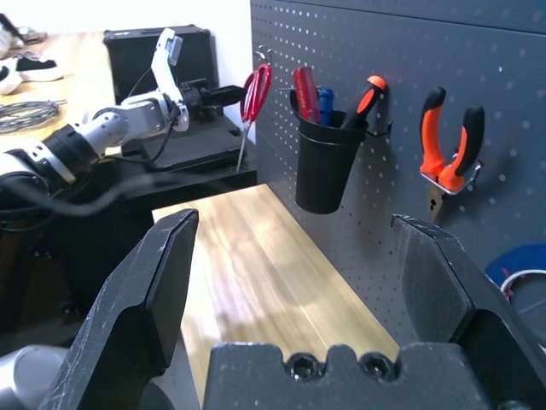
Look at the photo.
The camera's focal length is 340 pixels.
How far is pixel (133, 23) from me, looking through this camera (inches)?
81.5 inches
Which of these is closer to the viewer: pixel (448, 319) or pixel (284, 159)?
pixel (448, 319)
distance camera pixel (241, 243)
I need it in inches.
27.1 inches
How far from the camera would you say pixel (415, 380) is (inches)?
2.2 inches
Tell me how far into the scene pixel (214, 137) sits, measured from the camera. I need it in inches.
49.7 inches
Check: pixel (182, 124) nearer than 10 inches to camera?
no
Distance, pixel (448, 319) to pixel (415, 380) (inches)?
1.5 inches
